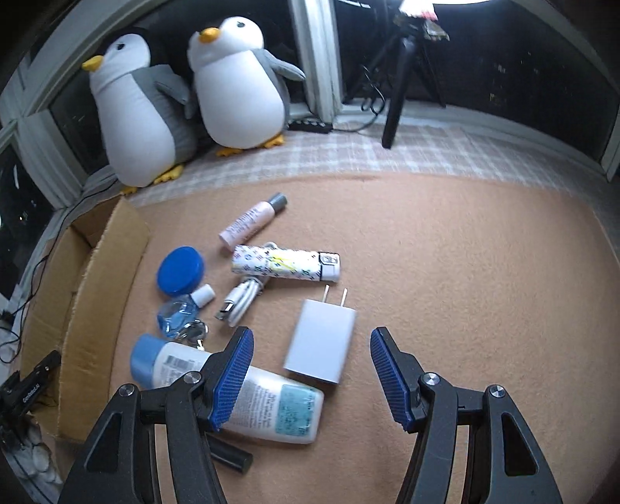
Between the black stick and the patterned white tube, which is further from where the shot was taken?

patterned white tube

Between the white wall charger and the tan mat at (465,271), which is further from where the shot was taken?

tan mat

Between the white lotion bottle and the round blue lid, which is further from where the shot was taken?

round blue lid

